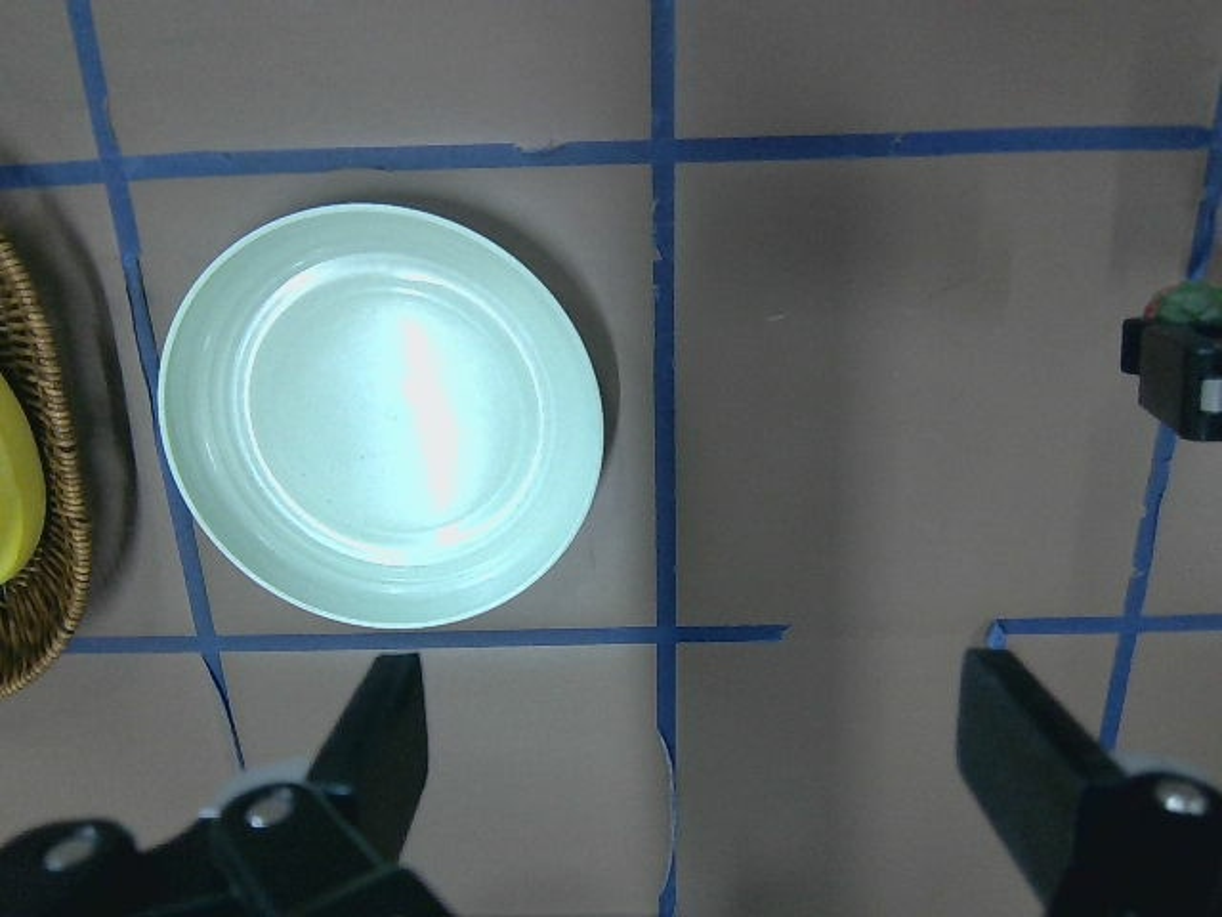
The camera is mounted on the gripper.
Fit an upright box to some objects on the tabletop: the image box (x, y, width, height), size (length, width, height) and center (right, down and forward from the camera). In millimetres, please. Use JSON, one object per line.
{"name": "light green plate", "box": [158, 204, 445, 425], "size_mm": [192, 190, 22], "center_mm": [-102, -16, 412]}

